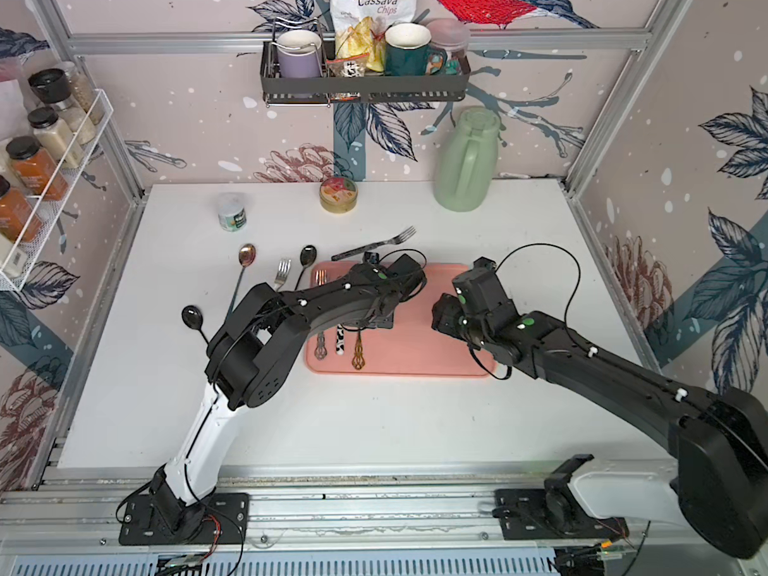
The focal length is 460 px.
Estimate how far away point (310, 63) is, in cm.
83.4
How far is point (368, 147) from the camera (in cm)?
121.4
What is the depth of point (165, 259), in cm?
108.9
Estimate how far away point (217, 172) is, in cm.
124.0
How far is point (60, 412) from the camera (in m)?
0.913
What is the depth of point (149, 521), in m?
0.739
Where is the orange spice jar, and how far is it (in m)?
(13, 214), 0.675 m
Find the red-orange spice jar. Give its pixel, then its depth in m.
(36, 171), 0.722 m
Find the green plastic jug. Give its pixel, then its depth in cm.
(463, 174), 103.1 cm
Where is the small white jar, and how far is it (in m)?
(231, 207), 1.111 m
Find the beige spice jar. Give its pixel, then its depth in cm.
(50, 134), 77.0 cm
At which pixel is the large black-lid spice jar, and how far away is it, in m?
(51, 85), 0.796 m
